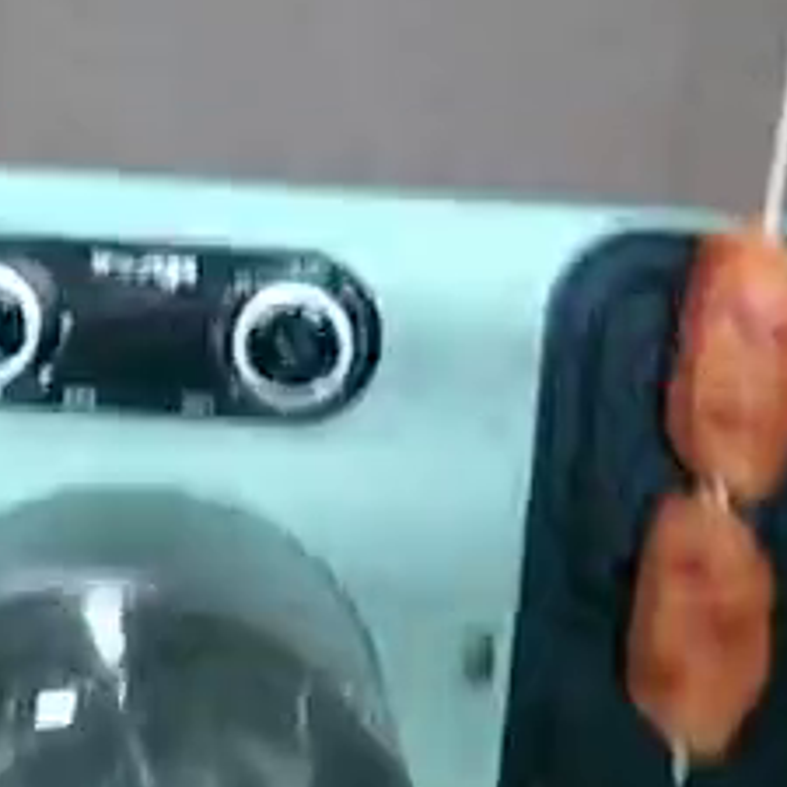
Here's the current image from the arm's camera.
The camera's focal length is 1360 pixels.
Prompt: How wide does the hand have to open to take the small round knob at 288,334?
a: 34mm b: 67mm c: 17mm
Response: a

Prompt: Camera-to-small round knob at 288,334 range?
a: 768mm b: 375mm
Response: b

